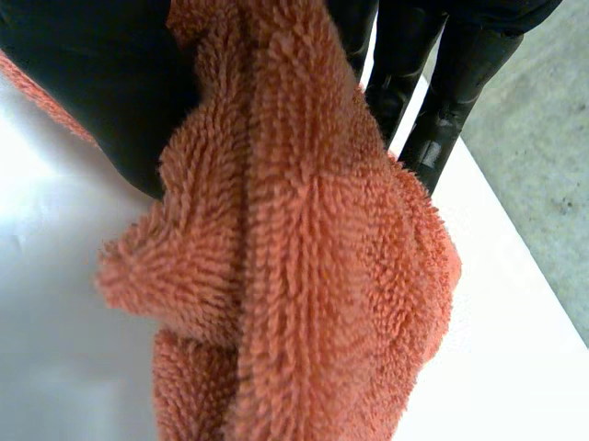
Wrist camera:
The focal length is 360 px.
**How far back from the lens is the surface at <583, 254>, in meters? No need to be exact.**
0.51 m

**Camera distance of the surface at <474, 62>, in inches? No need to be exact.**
4 in

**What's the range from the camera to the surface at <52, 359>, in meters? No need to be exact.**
0.12 m

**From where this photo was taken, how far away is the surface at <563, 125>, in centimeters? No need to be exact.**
52 cm

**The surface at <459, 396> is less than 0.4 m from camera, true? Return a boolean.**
true

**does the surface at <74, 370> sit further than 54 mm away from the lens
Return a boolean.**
true

